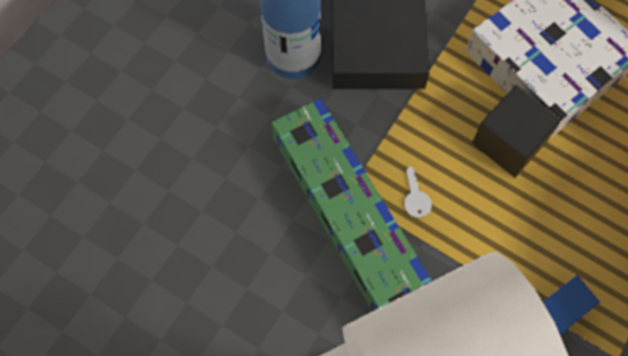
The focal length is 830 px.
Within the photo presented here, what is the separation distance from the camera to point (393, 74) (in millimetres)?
722

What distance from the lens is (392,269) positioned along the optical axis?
25.85 inches

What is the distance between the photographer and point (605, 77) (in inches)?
27.87

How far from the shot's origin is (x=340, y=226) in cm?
66.9

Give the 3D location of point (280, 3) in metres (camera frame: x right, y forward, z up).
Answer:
(-0.027, 0.652, 0.138)

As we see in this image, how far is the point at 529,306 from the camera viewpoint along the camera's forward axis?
0.258 metres

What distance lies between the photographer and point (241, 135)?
738mm

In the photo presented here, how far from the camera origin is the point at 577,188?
717 mm

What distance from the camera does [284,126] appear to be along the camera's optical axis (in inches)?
27.53

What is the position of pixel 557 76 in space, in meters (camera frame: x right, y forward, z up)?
(0.213, 0.709, 0.089)

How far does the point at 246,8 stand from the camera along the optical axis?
2.568 feet
